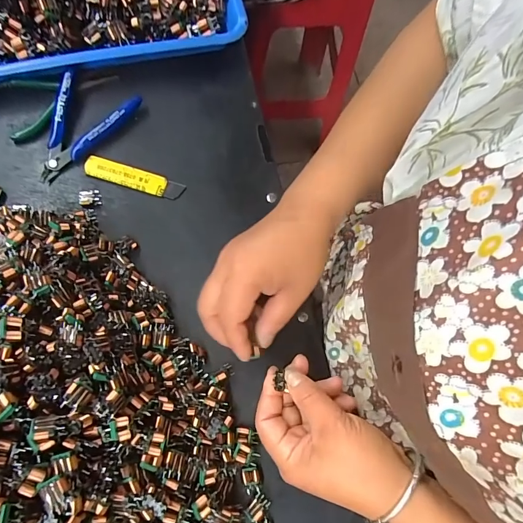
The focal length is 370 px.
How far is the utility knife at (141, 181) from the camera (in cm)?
36.0
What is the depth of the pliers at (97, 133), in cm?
36.2
